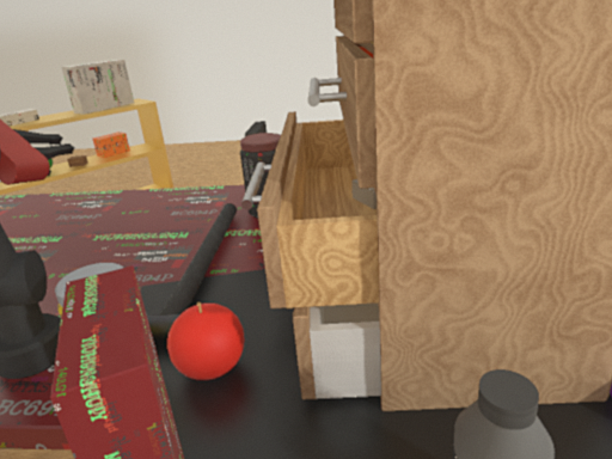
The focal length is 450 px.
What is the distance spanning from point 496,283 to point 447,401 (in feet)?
0.38

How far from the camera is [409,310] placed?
34.8 centimetres

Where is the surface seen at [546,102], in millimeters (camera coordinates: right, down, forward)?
(150, -79, 278)

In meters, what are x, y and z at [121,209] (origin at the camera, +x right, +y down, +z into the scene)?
(-0.354, -0.038, 0.874)

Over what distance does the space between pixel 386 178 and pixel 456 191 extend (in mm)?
48

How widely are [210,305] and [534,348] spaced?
11.20 inches

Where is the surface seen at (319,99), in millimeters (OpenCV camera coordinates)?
(12, -118, 408)

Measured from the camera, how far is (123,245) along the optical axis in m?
0.73

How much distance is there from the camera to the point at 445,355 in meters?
0.37

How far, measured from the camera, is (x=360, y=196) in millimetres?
534

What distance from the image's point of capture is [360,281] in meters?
0.35

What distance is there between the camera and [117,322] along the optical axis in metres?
0.23

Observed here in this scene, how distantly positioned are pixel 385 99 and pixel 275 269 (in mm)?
148

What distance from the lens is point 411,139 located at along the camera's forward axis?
0.29 meters

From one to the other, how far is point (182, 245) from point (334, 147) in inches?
11.04

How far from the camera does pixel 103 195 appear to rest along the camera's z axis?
3.145 ft

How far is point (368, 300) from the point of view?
0.36 m
